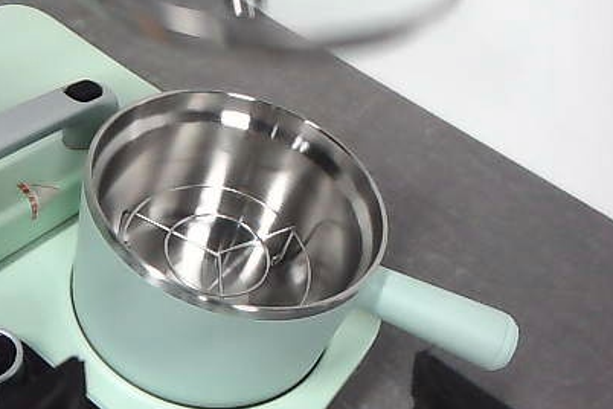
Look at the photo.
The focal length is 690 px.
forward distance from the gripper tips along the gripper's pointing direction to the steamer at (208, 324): 159 mm
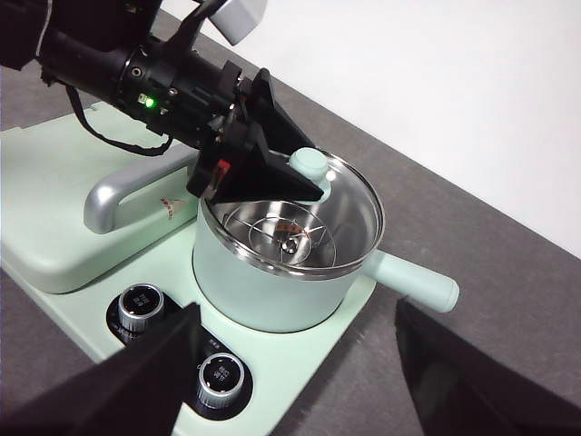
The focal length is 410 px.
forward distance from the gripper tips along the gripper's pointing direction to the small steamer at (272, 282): 158 mm
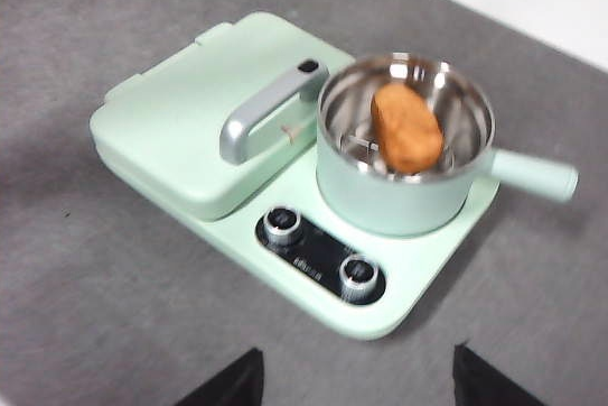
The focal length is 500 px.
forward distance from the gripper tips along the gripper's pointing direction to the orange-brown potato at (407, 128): 337 mm
